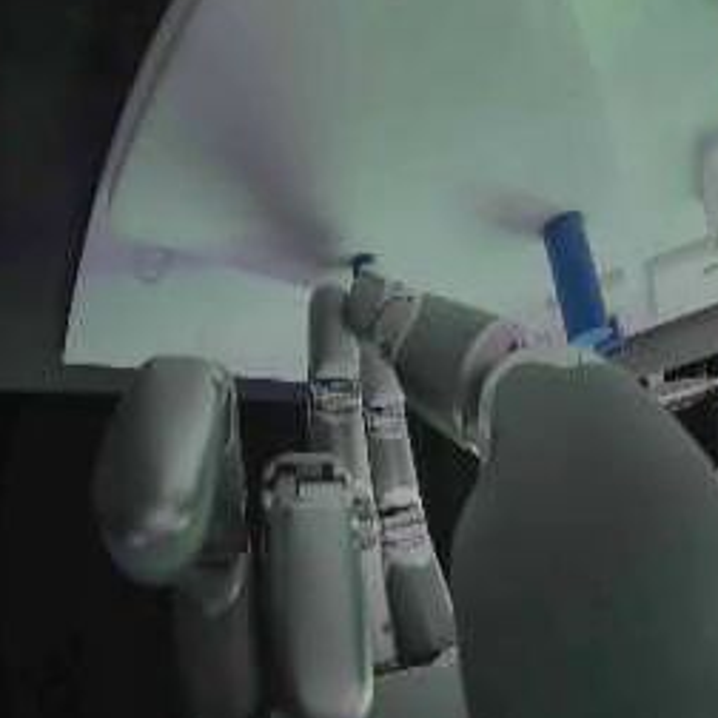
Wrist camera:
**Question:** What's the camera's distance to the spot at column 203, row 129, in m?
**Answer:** 0.089

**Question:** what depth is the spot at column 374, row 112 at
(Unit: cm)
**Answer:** 9.4

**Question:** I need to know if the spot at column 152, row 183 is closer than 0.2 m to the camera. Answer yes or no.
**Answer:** Yes

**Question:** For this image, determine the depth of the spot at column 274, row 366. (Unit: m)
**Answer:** 0.240

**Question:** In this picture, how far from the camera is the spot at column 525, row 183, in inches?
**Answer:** 4.8

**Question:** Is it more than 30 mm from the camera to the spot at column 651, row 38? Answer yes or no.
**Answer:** Yes

